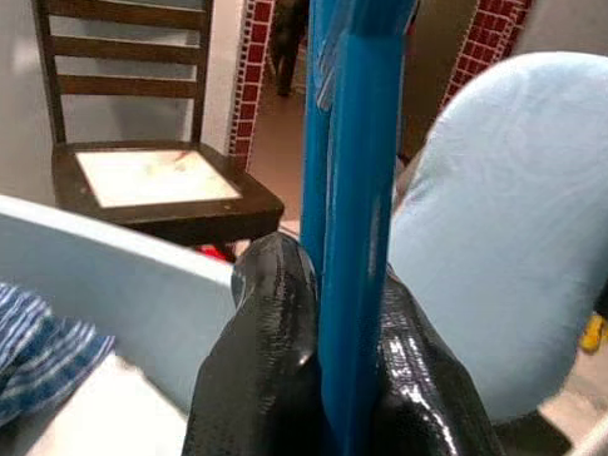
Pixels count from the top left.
[request] Find the depth of point (243, 110).
(a) 54.6 in
(b) 80.5 in
[reply] a
[request] how far away is point (216, 173) from the camera in this shot
(a) 16.9 in
(b) 70.9 in
(c) 44.0 in
(d) 27.3 in
[reply] c
[request] Point (603, 77) is how far from the camera?
(a) 5.6 in
(b) 24.2 in
(c) 11.6 in
[reply] b
[request] Depth of point (414, 224) from the viewer?
(a) 55.6 in
(b) 27.7 in
[reply] b
